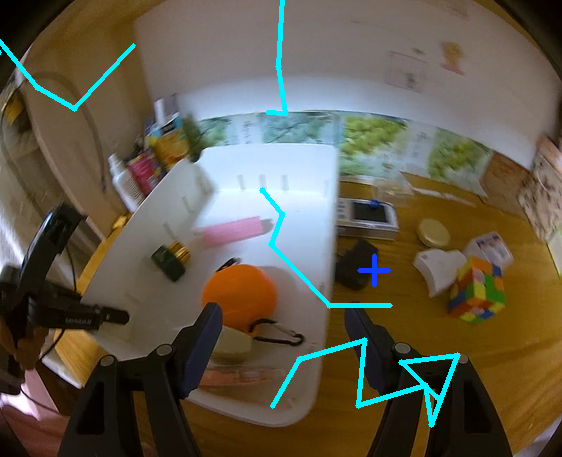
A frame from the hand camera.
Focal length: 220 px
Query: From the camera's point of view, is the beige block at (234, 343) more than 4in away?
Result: Yes.
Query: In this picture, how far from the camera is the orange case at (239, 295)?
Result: About 7.6in from the camera.
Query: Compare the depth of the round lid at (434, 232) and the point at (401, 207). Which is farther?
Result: The point at (401, 207), it's more distant.
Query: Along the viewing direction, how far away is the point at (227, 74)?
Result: 12.5in from the camera.
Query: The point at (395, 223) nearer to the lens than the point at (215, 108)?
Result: Yes.
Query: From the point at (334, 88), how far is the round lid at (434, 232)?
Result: I'd say 11.8in.
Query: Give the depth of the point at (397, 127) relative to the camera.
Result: Depth: 13.1in.
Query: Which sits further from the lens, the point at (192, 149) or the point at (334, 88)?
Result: the point at (192, 149)
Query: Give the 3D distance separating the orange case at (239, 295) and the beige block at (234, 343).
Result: I get 1.9in.
